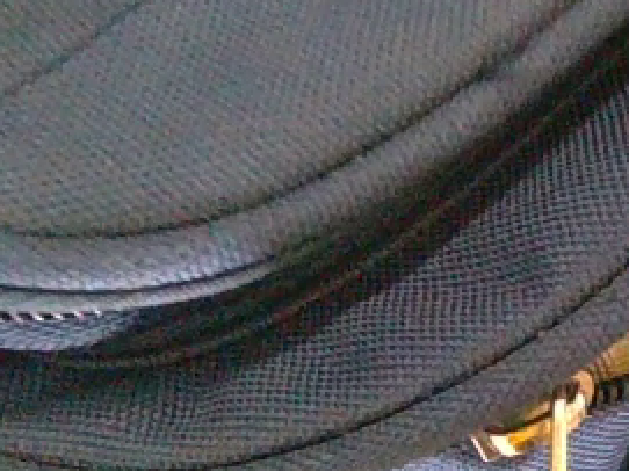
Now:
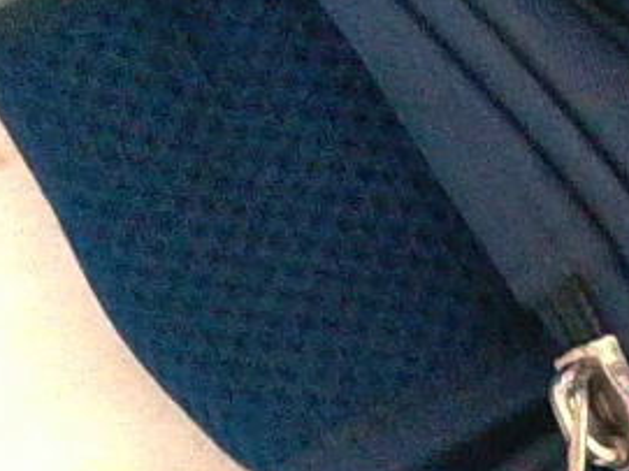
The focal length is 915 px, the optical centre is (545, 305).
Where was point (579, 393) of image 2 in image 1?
moved
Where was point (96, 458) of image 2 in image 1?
out of view
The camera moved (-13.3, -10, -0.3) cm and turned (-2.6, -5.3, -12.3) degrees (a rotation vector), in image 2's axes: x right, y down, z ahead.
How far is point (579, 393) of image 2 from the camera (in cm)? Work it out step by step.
Match in image 1: it moved, so can't triangulate
Estimated depth ≈ 9.5 cm
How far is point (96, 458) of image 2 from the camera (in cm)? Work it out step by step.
Match in image 1: out of view, so can't triangulate
Estimated depth ≈ 14.7 cm
